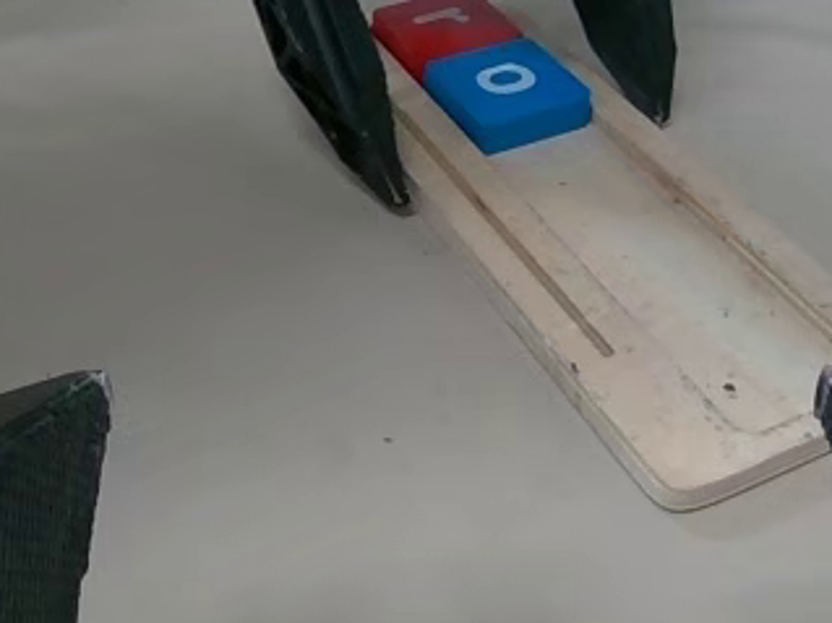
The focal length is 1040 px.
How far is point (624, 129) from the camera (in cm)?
24.4
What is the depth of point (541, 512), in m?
0.167
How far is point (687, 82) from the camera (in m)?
0.263
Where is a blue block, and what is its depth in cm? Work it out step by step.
Pixel: (512, 95)
Opposite edges: (447, 113), (572, 75)
Apparent span = √((572 - 447)² + (113 - 75)²) = 131 px
Physical span ≈ 3.3 cm
Depth = focal length · physical span / apparent span = 1040 · 3.3 / 131 = 26.2 cm
